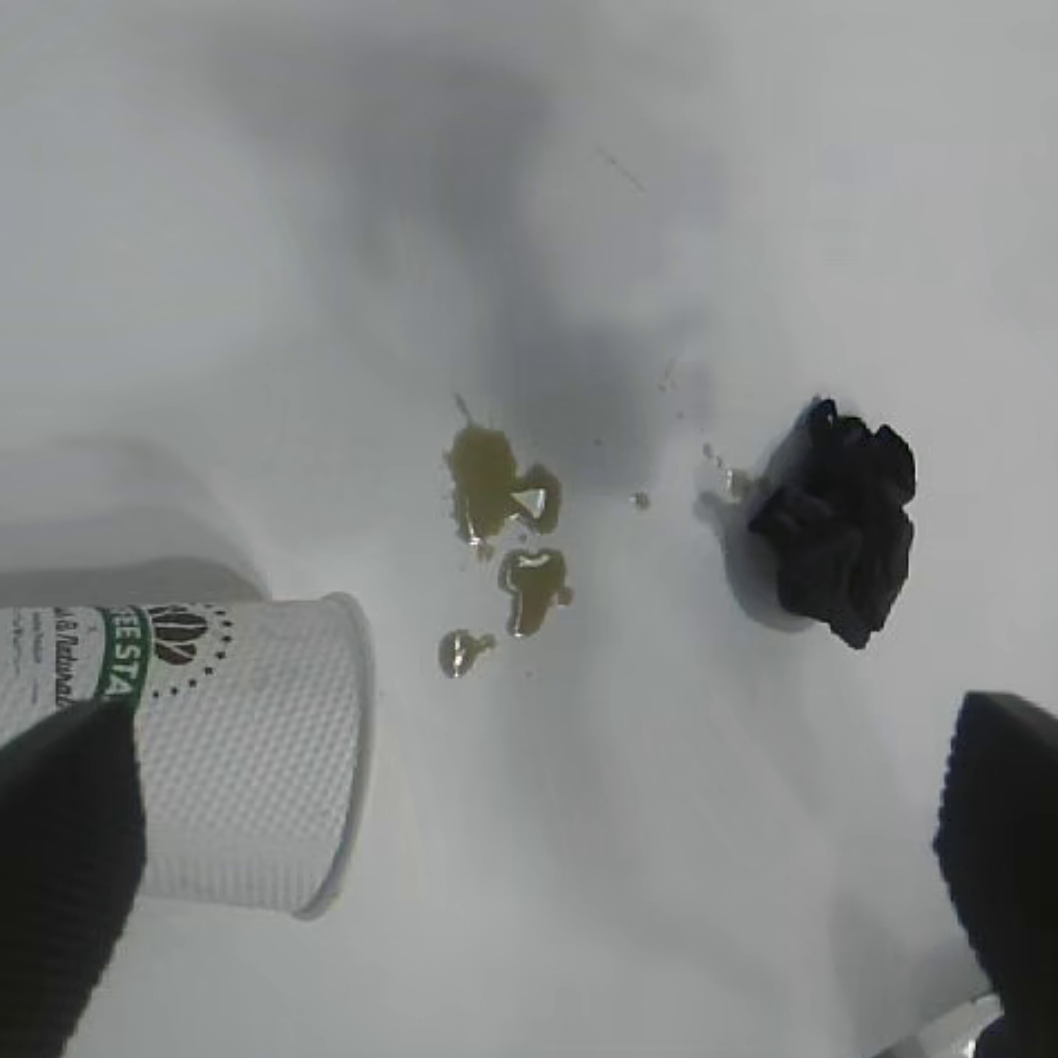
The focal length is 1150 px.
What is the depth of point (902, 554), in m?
0.441
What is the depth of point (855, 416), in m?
0.489
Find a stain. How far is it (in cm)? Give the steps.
Pixel: (532, 579)
Endpoints: (531, 551), (542, 624)
Size in pixels = √((542 − 531)² + (624 − 551)²) = 74 px
Actual size ≈ 2.8 cm
Depth = focal length × actual size / size in pixels = 1150 × 2.8 / 74 = 43.5 cm
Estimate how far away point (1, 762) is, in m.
0.102
